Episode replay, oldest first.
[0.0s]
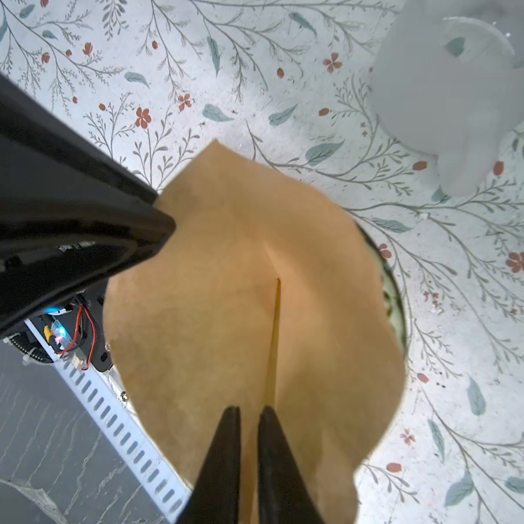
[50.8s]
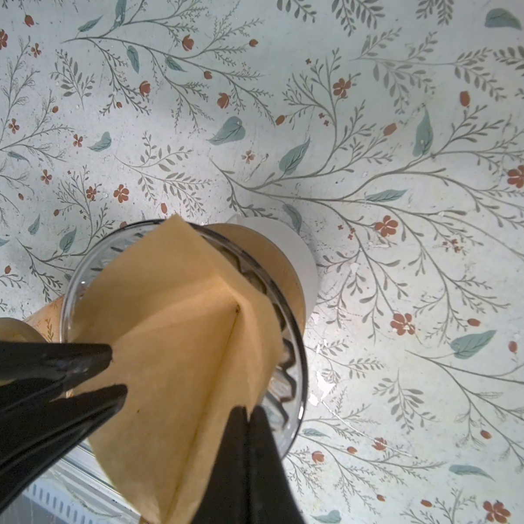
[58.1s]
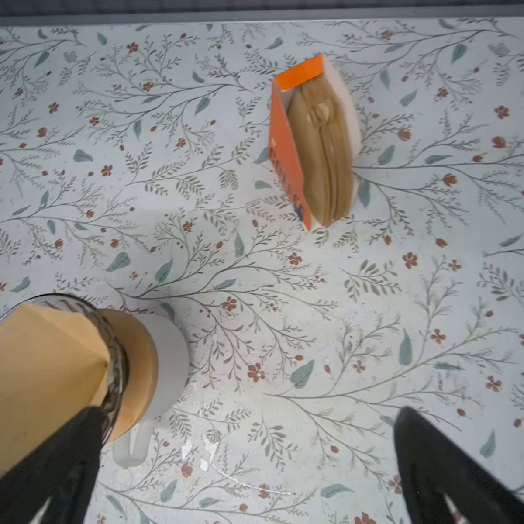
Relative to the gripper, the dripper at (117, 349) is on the left.
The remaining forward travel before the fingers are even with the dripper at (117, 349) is 0.084 m.
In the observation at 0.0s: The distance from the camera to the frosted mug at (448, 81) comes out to 0.152 m.
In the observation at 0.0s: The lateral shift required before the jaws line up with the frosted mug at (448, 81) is 0.105 m right.
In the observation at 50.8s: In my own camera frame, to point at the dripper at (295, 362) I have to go up.
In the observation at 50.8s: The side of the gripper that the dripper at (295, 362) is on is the right.
